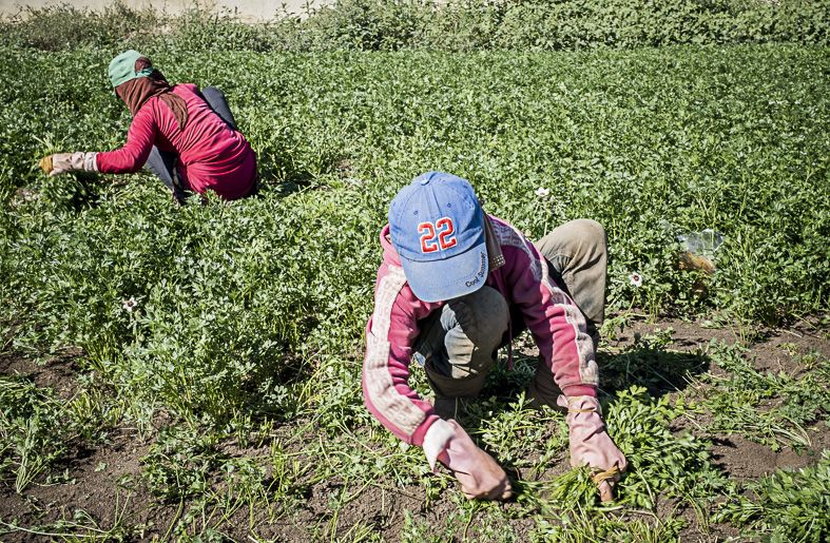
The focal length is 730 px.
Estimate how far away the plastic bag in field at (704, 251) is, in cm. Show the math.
Edge pixels: (677, 238), (725, 238)
Real span ≈ 27.3 cm
Apparent span = 725 − 677 = 48 px
Depth = focal length × real span / apparent span = 730 × 27.3 / 48 = 415.2 cm
